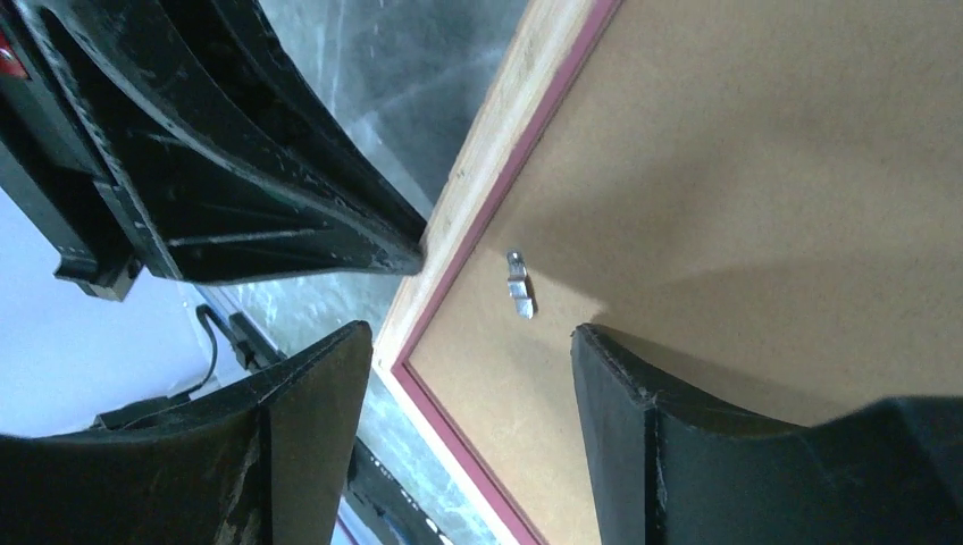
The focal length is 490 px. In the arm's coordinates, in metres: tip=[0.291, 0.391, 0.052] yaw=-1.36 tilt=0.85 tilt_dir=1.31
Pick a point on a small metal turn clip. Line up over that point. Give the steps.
Small metal turn clip: pixel (519, 284)
Going straight down, the gripper lands at: (525, 301)
Gap right in the image ≈ -0.002 m
Gap up in the image ≈ 0.006 m
Image right, in the arm's axes = (cos(yaw), sin(yaw)) = (cos(-1.36), sin(-1.36)) = (0.209, -0.978)
Image up, in the arm's axes = (-sin(yaw), cos(yaw)) = (0.978, 0.209)
Move = gap right × image right + gap up × image up = -0.002 × (0.209, -0.978) + 0.006 × (0.978, 0.209) = (0.005, 0.003) m
New position = tip + move = (0.291, 0.391) + (0.005, 0.003) = (0.296, 0.394) m
Length of the move = √(0.005² + 0.003²) = 0.006 m
Lined up before the move (within 0.02 m)? 0.006 < 0.02, so yes
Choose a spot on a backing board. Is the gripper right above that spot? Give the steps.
Backing board: pixel (738, 170)
Going straight down, the gripper lands at: (525, 301)
Gap right in the image ≈ 0.054 m
Gap up in the image ≈ 0.056 m
Image right, in the arm's axes = (cos(yaw), sin(yaw)) = (cos(-1.36), sin(-1.36)) = (0.209, -0.978)
Image up, in the arm's axes = (-sin(yaw), cos(yaw)) = (0.978, 0.209)
Move = gap right × image right + gap up × image up = 0.054 × (0.209, -0.978) + 0.056 × (0.978, 0.209) = (0.066, -0.041) m
New position = tip + move = (0.291, 0.391) + (0.066, -0.041) = (0.357, 0.350) m
Length of the move = √(0.066² + (-0.041)²) = 0.078 m
Lined up (within 0.02 m)? 0.078 ≥ 0.02, so no
